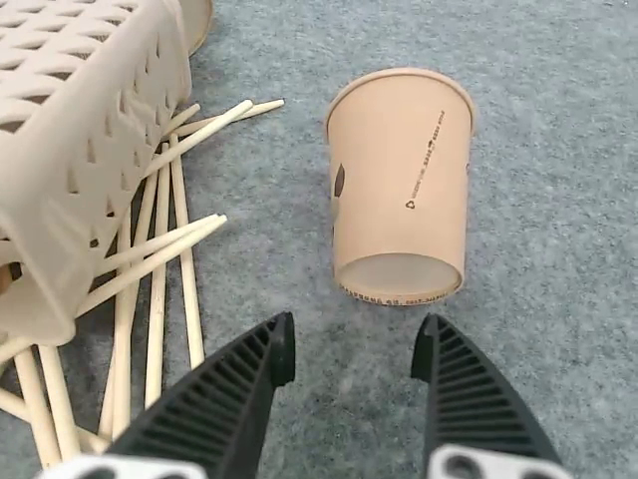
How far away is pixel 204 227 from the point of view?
193mm

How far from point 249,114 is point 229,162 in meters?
0.034

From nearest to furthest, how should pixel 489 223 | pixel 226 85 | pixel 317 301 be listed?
pixel 317 301 < pixel 489 223 < pixel 226 85

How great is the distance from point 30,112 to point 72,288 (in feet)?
0.179

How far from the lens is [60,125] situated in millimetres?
134

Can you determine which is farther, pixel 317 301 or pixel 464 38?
pixel 464 38

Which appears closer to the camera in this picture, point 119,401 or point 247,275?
point 119,401

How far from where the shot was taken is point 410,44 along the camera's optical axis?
305 mm

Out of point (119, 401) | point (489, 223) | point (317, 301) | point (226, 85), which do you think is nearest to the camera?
point (119, 401)

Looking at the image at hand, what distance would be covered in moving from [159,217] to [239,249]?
0.136 feet

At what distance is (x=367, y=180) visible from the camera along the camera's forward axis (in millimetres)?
174

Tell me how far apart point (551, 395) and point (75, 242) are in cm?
19.1

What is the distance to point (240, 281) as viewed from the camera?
20.2 centimetres

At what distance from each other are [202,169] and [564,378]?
0.197 metres

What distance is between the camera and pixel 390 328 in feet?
0.648

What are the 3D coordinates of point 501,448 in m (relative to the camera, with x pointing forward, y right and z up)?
(0.080, 0.031, -0.037)

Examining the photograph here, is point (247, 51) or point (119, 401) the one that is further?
point (247, 51)

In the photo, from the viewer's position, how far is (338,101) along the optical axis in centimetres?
19.5

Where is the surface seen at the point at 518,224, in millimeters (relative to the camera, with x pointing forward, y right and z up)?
(235, 100, 8)

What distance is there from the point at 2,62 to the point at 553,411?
24.0 centimetres

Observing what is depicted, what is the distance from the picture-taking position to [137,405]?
0.568 ft

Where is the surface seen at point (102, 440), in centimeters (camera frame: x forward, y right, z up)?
(16.0, -8.0, -7.1)

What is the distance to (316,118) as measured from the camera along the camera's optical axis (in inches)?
10.27
